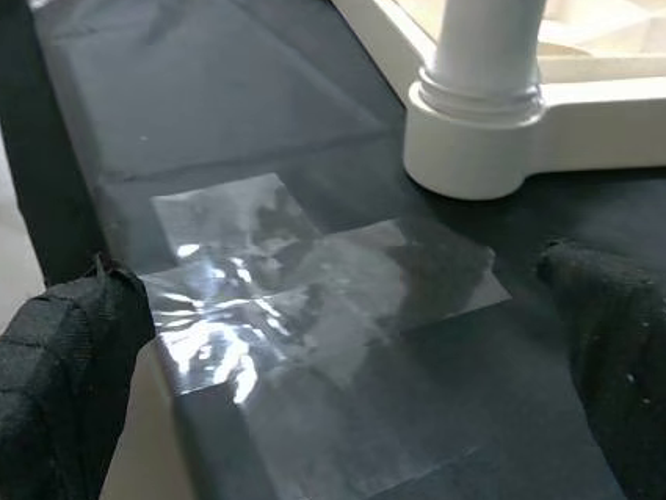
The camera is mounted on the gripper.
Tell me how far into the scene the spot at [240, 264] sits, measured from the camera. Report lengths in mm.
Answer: 228 millimetres
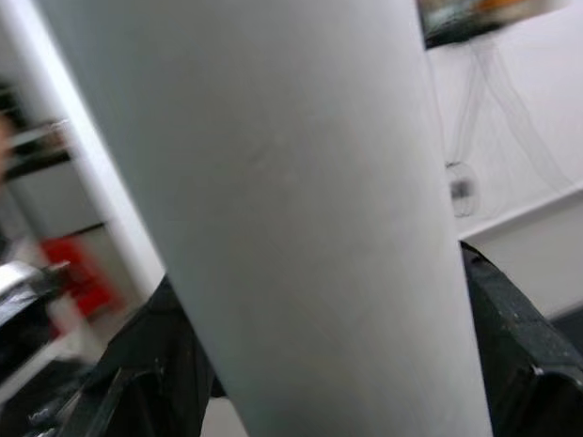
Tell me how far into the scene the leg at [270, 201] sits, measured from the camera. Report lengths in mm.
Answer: 49 millimetres
